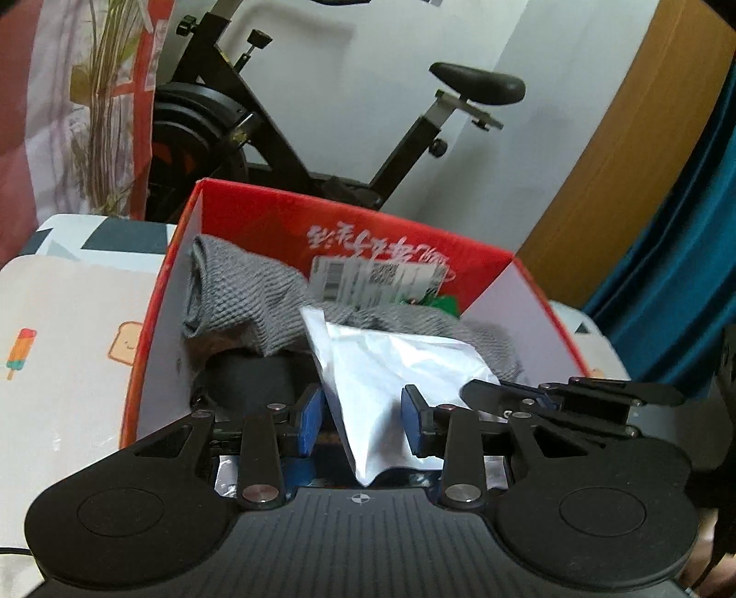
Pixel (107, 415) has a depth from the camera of 19 cm.
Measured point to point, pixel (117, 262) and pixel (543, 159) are 88 cm apart.
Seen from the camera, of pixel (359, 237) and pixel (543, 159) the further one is pixel (543, 159).
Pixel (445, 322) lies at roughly 27 cm from the camera.
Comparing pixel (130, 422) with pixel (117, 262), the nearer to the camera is pixel (130, 422).
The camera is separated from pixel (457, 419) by 9 cm.
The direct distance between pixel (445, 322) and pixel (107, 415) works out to 27 cm.
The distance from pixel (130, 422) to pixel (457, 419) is 11 cm.
